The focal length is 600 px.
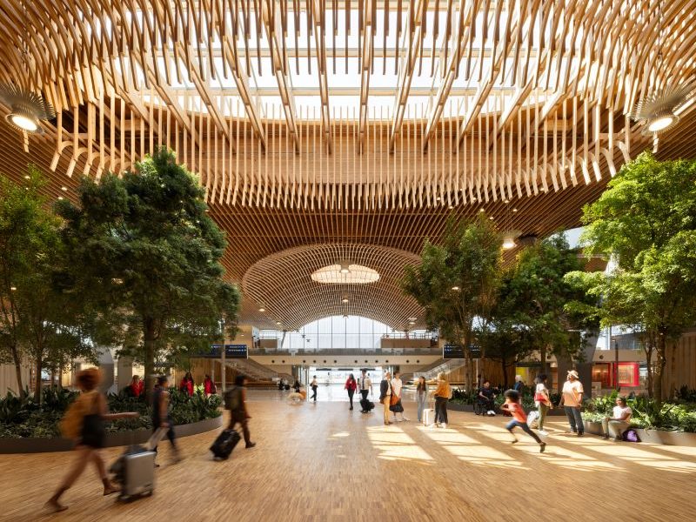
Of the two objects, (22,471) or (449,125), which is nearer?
(22,471)

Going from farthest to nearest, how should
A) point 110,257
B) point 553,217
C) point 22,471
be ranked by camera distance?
point 553,217 > point 110,257 > point 22,471

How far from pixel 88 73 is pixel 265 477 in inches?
309

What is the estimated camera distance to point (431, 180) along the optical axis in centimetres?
1519

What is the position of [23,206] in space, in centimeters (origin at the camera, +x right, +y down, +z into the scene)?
(-621, -104, 1145)

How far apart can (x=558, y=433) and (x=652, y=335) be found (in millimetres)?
3410

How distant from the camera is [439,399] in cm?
1388

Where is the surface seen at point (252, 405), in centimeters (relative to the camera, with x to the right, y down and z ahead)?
(-353, 536, 2219)

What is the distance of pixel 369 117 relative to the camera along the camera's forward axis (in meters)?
15.1

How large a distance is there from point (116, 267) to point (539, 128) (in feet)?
34.3

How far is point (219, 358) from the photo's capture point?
42344 mm

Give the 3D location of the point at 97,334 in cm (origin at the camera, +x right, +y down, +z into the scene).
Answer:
(-577, 169, 1378)

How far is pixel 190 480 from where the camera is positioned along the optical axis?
741 centimetres

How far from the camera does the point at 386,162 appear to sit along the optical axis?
1525 centimetres

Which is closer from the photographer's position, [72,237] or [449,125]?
[72,237]

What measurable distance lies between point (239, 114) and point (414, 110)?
4321 mm

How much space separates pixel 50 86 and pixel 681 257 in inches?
448

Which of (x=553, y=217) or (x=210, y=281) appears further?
(x=553, y=217)

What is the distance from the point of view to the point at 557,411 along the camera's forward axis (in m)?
17.8

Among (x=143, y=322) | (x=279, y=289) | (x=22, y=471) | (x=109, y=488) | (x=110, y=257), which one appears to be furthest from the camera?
(x=279, y=289)

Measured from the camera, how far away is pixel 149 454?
648 cm

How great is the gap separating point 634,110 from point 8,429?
37.0ft

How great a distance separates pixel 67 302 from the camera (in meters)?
12.3
